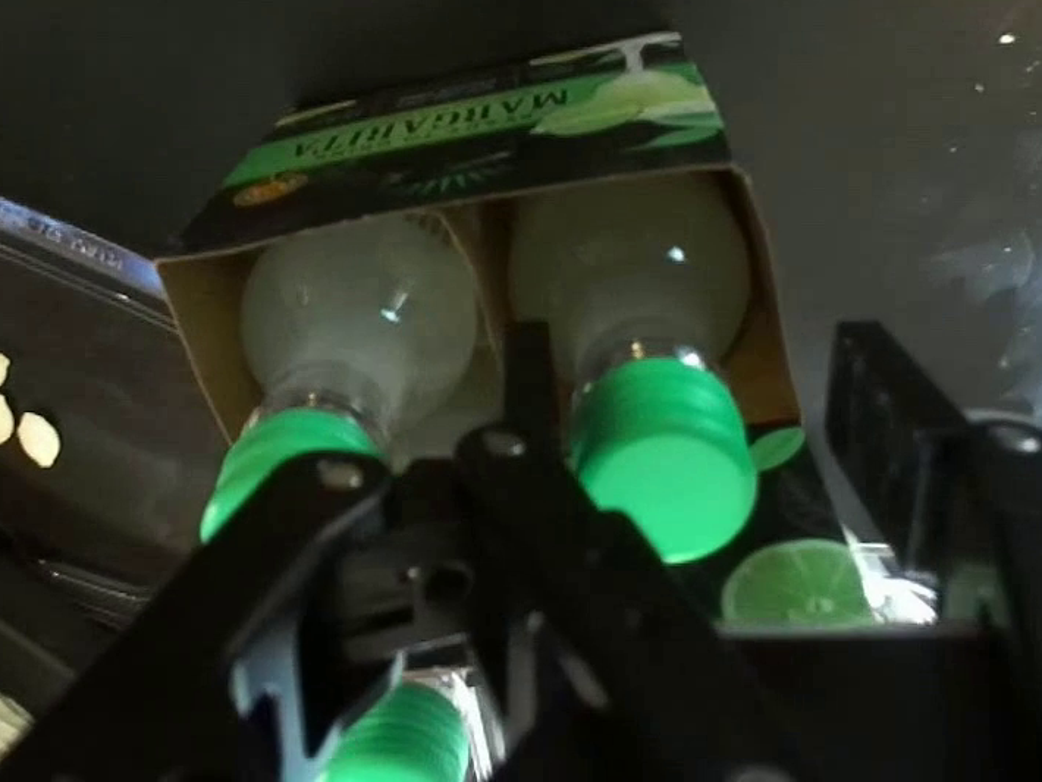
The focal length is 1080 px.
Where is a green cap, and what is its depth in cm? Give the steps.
Location: (662, 454)
Edge pixels: (637, 361), (688, 560)
Apparent span = √((688 − 637)² + (560 − 361)²) = 205 px
Actual span ≈ 2.9 cm
Distance = focal length × actual span / apparent span = 1080 × 2.9 / 205 = 15.3 cm
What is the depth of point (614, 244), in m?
0.191
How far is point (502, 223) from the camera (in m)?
0.212
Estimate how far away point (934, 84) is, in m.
0.289
